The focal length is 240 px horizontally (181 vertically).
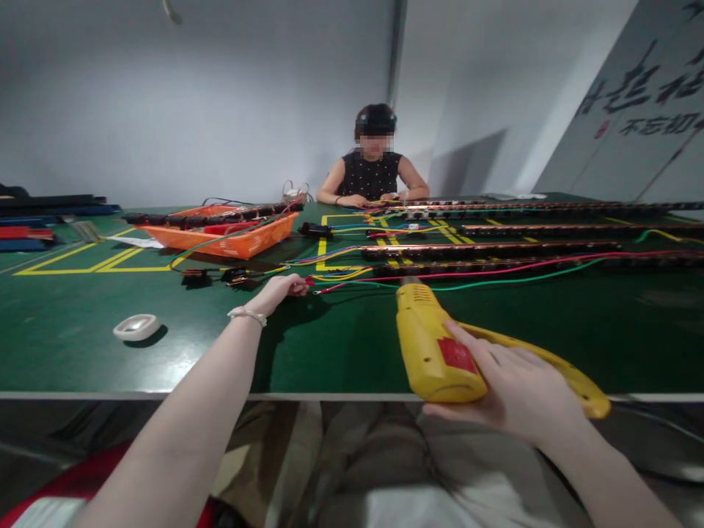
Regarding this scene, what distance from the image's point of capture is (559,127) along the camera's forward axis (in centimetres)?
259.9

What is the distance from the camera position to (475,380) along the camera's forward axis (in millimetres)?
226

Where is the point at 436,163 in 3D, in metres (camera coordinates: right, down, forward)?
(0.903, -1.457, 2.692)

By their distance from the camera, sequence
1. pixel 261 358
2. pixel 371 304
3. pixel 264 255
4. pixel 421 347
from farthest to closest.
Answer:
1. pixel 264 255
2. pixel 371 304
3. pixel 261 358
4. pixel 421 347

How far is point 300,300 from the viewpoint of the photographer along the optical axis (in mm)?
429

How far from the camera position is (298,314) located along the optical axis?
0.391m

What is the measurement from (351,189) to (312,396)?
131.2cm

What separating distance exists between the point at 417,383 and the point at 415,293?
155 mm

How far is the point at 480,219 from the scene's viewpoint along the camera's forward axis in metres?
0.920

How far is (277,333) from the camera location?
13.66 inches

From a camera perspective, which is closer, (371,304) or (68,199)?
(371,304)

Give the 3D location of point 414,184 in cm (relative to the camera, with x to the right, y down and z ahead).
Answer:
(32.4, -55.7, 128.4)

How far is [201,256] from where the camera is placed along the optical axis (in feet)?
2.058

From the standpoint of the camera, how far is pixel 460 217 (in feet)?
2.987

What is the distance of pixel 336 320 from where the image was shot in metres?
0.382

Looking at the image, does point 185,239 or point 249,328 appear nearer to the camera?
point 249,328

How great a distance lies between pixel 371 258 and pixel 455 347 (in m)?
0.377

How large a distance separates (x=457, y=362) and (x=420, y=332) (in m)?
0.055

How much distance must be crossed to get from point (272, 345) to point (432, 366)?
8.25 inches

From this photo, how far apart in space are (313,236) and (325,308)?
41.6 cm

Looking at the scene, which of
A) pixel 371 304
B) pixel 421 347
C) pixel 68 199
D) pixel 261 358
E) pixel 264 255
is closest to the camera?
pixel 421 347

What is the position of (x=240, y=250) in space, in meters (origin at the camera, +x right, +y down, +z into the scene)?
(-0.277, -0.045, 0.559)

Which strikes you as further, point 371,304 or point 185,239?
point 185,239
